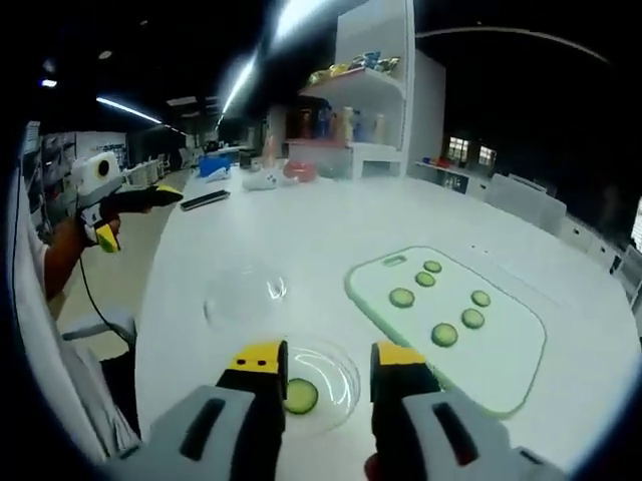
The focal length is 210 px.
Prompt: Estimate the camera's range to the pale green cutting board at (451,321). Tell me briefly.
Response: Measured from the camera, the pale green cutting board at (451,321) is 20.6 cm away.

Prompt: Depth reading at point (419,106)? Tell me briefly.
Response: The camera sees point (419,106) at a depth of 239.1 cm.

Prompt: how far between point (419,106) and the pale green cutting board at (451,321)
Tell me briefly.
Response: From point (419,106) to the pale green cutting board at (451,321) it is 318.1 cm.

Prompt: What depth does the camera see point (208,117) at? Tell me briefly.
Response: From the lens, point (208,117) is about 495.9 cm away.

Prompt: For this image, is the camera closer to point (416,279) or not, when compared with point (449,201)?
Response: yes

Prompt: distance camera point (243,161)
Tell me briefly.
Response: From where the picture was taken, point (243,161) is about 115.5 cm away.

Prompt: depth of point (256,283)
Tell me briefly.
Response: The z-distance from the camera to point (256,283) is 26.7 cm.

